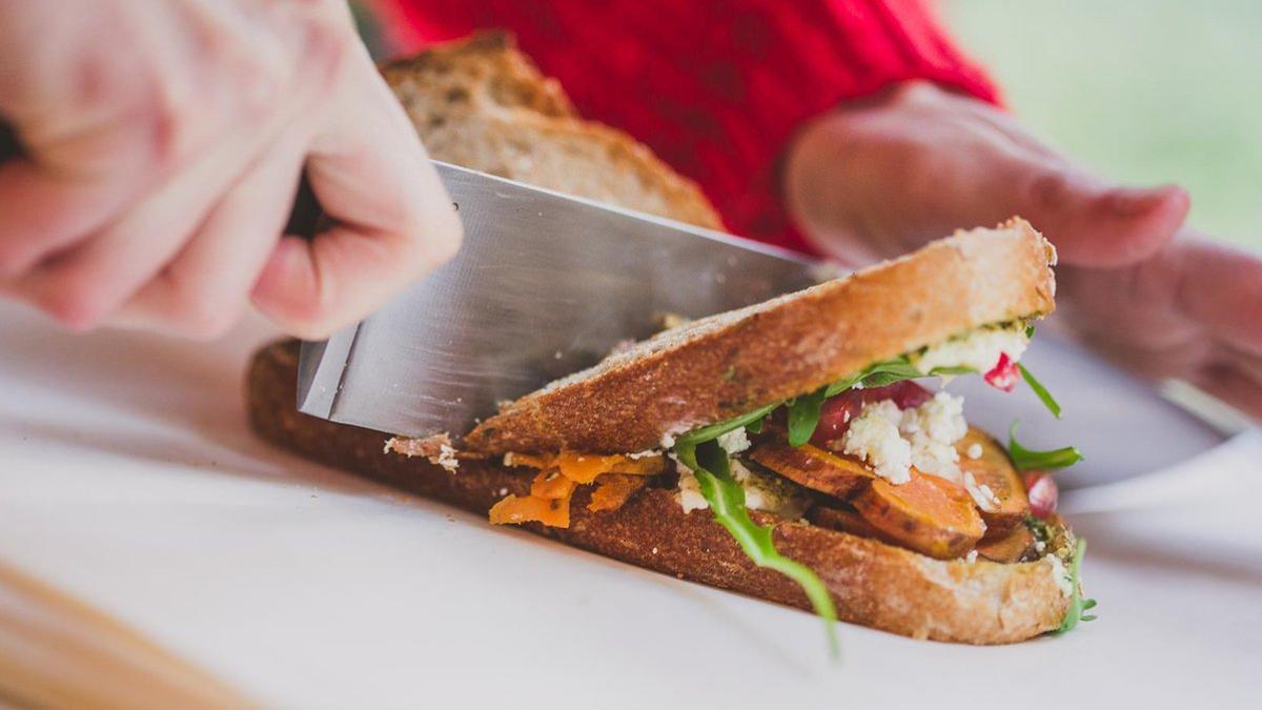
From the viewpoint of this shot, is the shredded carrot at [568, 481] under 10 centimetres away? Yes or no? no
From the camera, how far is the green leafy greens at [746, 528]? about 23.7 centimetres
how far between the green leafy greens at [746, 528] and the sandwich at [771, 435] about 2.7 centimetres
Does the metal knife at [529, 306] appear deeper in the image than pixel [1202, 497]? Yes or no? no
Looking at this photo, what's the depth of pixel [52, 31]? about 18.1 centimetres
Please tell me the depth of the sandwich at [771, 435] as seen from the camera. about 25.9 centimetres
